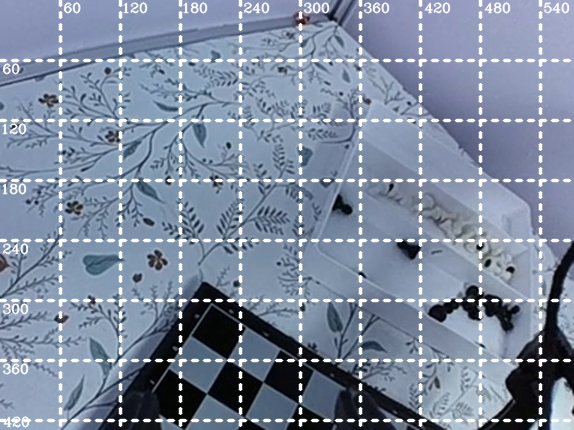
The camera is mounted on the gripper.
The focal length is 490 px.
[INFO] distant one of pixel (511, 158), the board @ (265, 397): Pixel (511, 158).
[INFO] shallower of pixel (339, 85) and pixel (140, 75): Pixel (140, 75).
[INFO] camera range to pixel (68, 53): 18.6 inches.
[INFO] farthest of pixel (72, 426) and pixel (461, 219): Pixel (461, 219).
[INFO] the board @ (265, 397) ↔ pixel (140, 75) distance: 13.8 inches.
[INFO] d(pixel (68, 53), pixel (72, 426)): 15.0 inches.
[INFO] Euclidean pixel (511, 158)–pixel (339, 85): 11.5 inches.
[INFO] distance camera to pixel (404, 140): 23.2 inches.
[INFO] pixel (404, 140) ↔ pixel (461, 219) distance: 4.8 inches.
